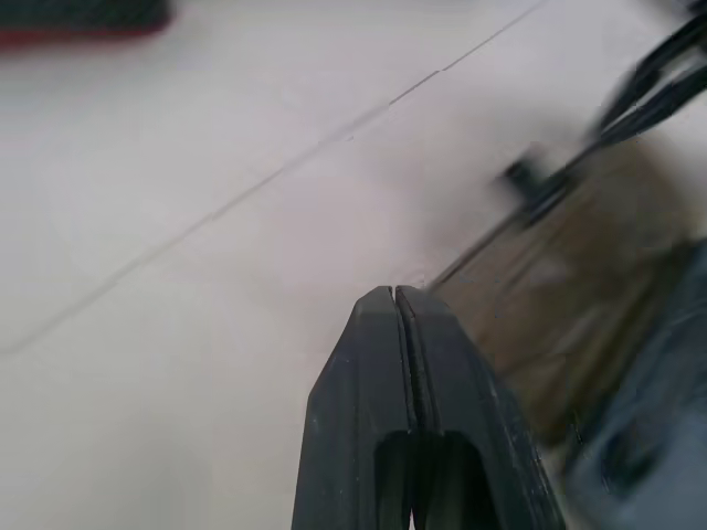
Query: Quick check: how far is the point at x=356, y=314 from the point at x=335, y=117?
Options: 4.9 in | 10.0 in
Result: 10.0 in
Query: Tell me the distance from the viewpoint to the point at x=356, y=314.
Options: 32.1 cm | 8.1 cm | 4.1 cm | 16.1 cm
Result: 8.1 cm
